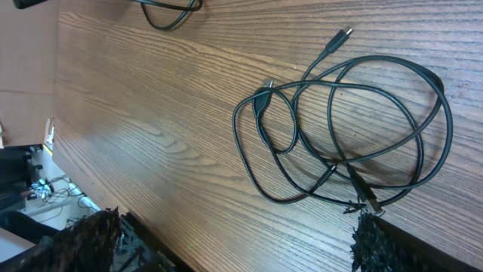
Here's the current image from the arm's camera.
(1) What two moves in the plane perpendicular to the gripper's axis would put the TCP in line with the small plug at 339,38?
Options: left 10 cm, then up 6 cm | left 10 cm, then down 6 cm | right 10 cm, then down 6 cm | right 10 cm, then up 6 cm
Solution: right 10 cm, then up 6 cm
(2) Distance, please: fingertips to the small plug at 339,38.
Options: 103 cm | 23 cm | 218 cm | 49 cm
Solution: 23 cm
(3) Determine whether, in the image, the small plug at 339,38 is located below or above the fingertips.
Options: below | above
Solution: above
